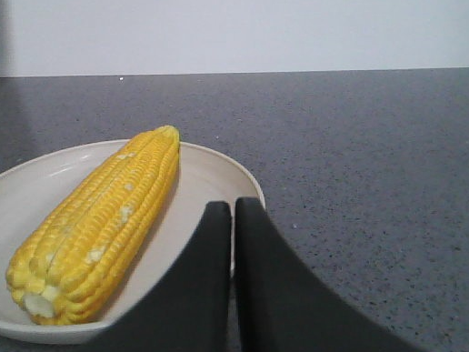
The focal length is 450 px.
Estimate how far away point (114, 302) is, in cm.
23.9
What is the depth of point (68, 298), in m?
0.213
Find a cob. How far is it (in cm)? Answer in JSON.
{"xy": [99, 222], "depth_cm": 24.5}
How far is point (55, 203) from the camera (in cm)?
31.4
